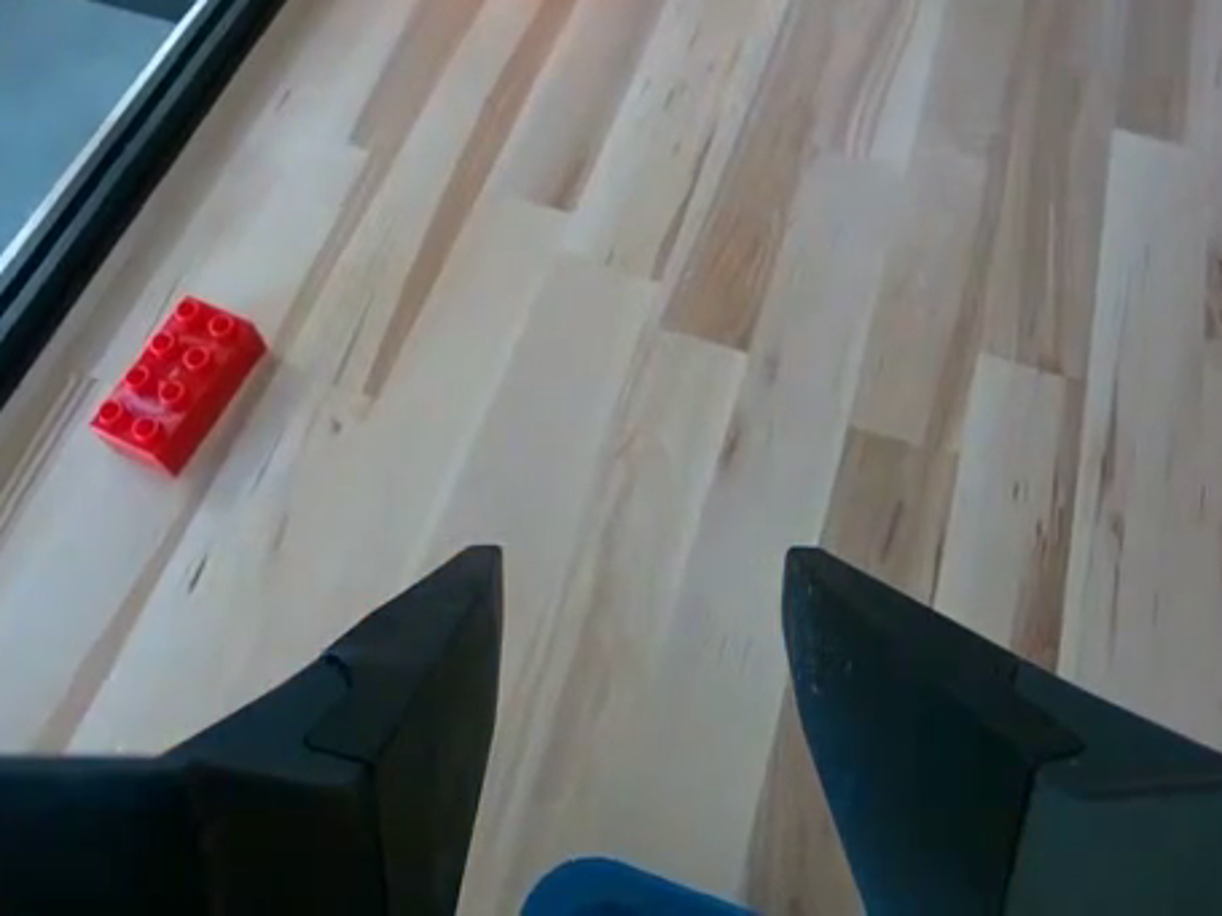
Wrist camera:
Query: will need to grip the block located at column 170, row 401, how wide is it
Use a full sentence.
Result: The block located at column 170, row 401 is roughly 3.6 cm across.
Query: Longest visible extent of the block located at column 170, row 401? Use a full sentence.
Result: The true length of the block located at column 170, row 401, not its pixel size, is 6.2 cm.
